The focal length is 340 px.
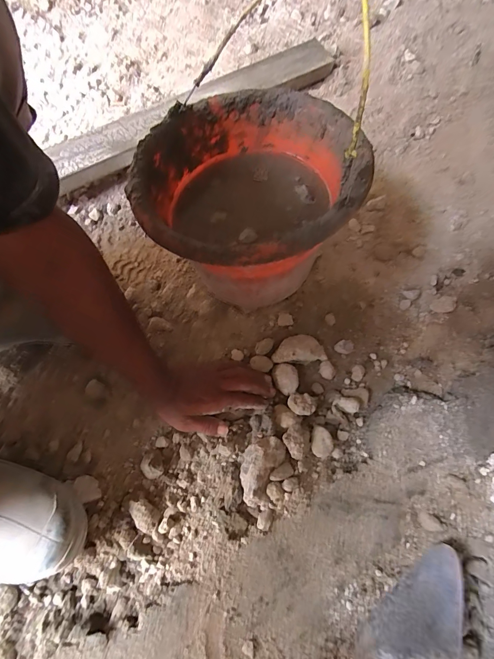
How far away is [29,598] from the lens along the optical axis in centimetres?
38.5

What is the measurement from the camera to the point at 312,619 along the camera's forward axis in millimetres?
363

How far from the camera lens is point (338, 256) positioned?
1.919 feet

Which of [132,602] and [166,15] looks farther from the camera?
[166,15]

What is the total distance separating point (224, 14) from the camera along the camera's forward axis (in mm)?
855

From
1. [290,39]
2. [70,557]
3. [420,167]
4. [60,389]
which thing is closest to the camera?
[70,557]

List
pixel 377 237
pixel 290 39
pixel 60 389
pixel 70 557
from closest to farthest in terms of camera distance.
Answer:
pixel 70 557, pixel 60 389, pixel 377 237, pixel 290 39

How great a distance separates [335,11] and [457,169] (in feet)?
1.780

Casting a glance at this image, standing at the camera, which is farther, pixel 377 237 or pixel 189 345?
pixel 377 237

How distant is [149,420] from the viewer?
1.583 feet

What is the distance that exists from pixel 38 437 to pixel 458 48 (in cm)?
116.8

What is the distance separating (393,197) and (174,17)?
758 mm

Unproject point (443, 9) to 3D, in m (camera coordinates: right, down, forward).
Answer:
(0.499, -0.813, 0.863)

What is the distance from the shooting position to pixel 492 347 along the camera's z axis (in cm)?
48.1

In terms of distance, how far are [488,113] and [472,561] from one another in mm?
824

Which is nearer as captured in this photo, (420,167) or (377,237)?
(377,237)

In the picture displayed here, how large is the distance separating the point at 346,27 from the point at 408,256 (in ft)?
2.148

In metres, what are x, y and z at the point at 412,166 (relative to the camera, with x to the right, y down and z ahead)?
(0.325, -0.320, 0.665)

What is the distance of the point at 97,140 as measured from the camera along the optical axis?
61.5cm

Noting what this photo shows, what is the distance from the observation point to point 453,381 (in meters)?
0.460

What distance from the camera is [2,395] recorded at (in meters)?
0.497

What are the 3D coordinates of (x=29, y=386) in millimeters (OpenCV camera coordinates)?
(-318, 83, 498)

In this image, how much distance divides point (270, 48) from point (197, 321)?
71.6cm
